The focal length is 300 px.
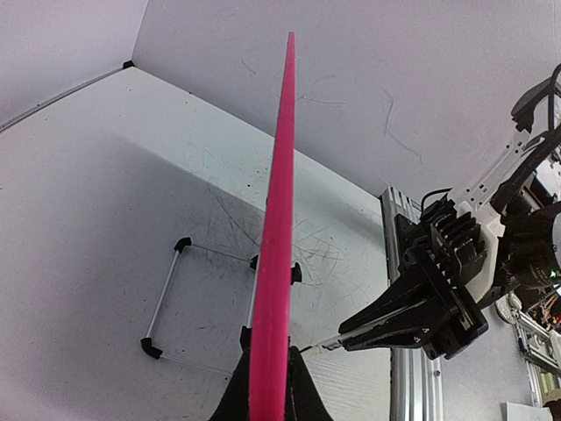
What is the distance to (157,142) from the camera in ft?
1.587

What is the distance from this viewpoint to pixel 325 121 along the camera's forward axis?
0.665m

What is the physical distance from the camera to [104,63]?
1.876 ft

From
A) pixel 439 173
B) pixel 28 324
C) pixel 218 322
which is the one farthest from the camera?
pixel 439 173

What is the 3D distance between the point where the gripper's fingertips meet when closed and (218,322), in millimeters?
251

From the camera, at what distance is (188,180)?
45.8cm

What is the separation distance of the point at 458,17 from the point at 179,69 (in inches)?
25.91

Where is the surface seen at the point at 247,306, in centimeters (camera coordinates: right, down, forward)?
(-3.1, 12.5, 35.5)

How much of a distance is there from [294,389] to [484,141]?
766mm

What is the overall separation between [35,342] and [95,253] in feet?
0.417

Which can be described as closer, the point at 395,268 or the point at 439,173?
the point at 395,268

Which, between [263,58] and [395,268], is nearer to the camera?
[395,268]

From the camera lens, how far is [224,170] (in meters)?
0.514

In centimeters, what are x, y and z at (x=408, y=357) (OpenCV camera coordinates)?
(20.8, 23.4, 38.8)

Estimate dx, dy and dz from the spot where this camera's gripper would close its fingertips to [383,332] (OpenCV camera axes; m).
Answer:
(0.083, 0.044, 0.108)

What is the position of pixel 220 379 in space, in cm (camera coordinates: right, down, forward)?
(-5.5, 18.3, 27.5)

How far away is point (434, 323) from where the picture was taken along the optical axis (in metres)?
0.189

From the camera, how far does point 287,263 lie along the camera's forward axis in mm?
61

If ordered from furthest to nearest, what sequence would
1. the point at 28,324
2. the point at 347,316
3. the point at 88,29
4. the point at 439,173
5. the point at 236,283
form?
the point at 439,173
the point at 88,29
the point at 347,316
the point at 236,283
the point at 28,324

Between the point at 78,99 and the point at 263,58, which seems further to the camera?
the point at 263,58

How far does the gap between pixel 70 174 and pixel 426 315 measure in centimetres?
45.2

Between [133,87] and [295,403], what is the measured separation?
0.673m

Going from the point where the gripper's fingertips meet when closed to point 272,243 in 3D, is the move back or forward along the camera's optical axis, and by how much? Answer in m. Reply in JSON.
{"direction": "back", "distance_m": 0.030}

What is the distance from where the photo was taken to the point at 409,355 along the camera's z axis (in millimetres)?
390

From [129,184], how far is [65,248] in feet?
0.459

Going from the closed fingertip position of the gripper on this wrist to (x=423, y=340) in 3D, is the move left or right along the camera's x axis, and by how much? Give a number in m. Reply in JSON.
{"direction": "right", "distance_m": 0.129}

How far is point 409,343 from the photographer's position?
219mm
